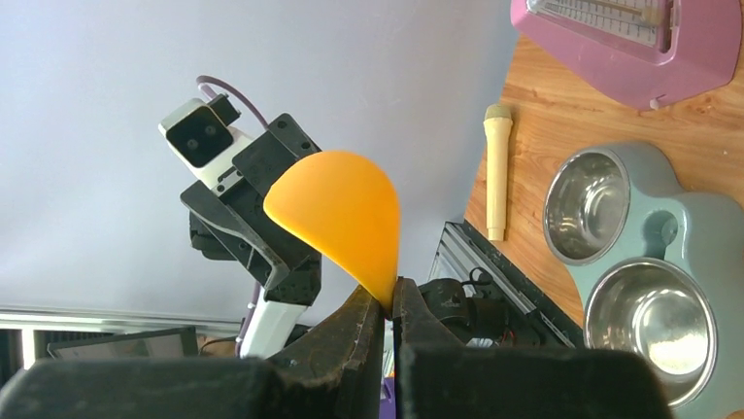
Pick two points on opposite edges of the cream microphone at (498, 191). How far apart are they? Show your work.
Real size: about 23.3 cm
Endpoints: (498, 104), (498, 241)
Size in pixels = 241 - 104 = 137 px
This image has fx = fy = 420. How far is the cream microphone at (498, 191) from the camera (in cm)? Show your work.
Depth = focal length * real size / size in pixels = 420 * 23.3 / 137 = 71.4 cm
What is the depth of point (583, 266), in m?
0.450
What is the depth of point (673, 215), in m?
0.362
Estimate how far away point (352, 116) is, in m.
0.779
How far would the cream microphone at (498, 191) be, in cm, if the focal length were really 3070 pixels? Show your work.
Depth = focal length * real size / size in pixels = 3070 * 23.3 / 137 = 522.1 cm
